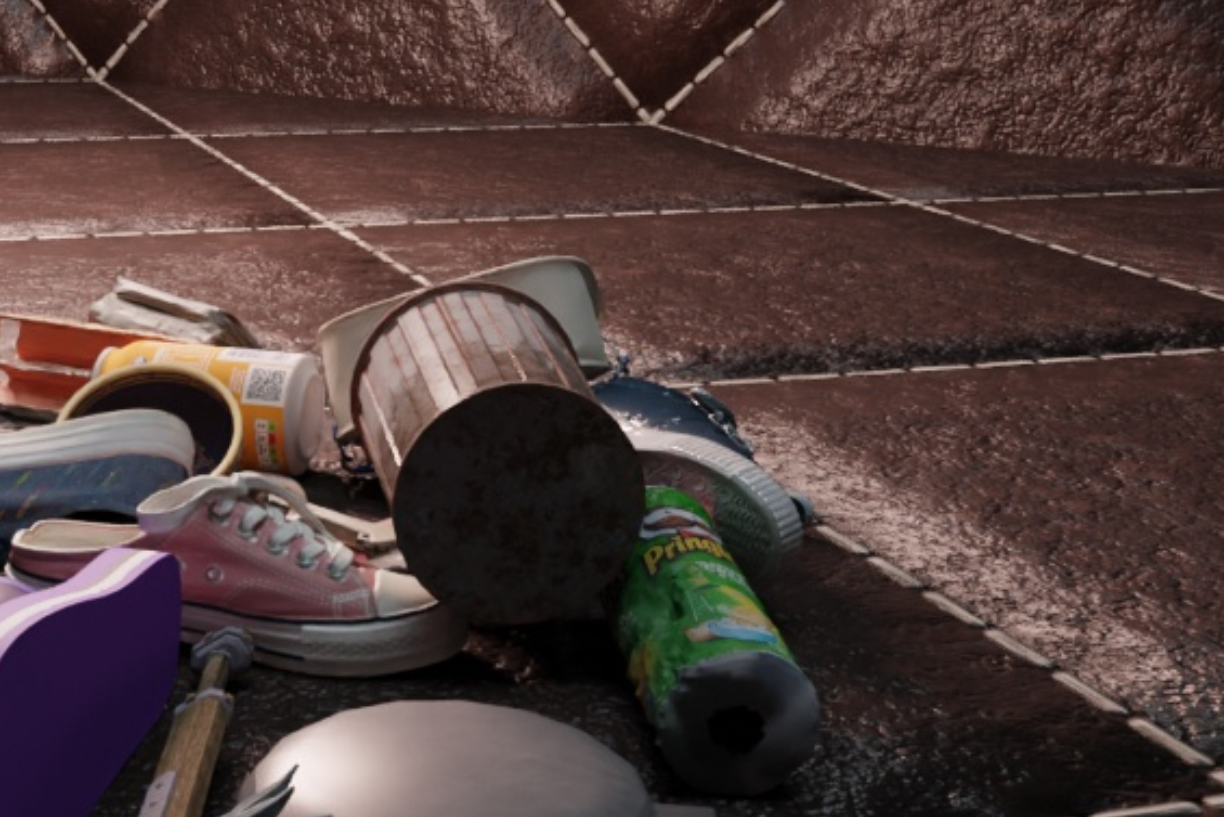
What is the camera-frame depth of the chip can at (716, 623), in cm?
94.9
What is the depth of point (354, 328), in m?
1.250
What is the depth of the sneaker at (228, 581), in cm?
101.0
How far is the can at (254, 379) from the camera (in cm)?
130.1
